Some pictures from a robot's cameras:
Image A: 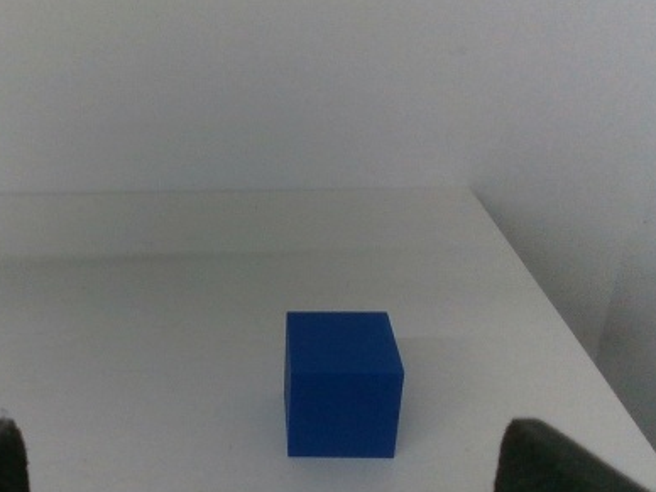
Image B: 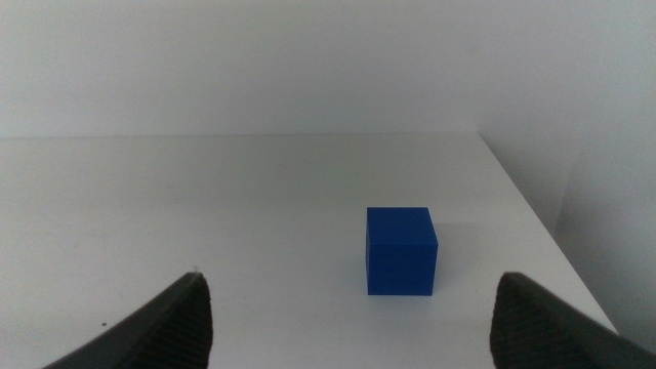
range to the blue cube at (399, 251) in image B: 33.3cm
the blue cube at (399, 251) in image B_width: 5.0cm
